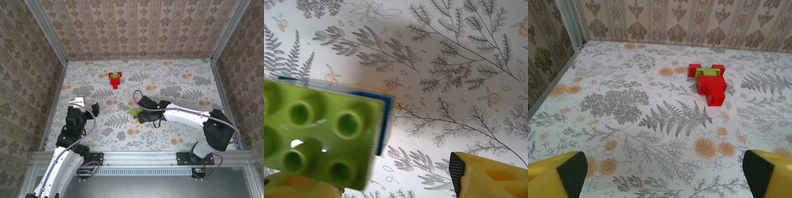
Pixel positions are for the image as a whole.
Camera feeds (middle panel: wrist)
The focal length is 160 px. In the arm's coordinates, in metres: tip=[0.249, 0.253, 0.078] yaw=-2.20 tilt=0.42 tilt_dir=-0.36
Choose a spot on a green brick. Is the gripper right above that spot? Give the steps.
Green brick: at (317, 132)
Spot straight below the gripper: (405, 132)
Error right in the image ≈ -0.023 m
Error up in the image ≈ 0.025 m
Image right, in the arm's axes = (cos(yaw), sin(yaw)) = (cos(-2.20), sin(-2.20)) = (-0.589, -0.808)
Image up, in the arm's axes = (-sin(yaw), cos(yaw)) = (0.808, -0.589)
Move = error right * image right + error up * image up = -0.023 * (-0.589, -0.808) + 0.025 * (0.808, -0.589) = (0.034, 0.004) m
Target = tip + move = (0.249, 0.253) + (0.034, 0.004) = (0.283, 0.257) m
Distance to move = sqrt(0.034^2 + 0.004^2) = 0.034 m
Lined up (within 0.02 m)? 0.034 >= 0.02, so no
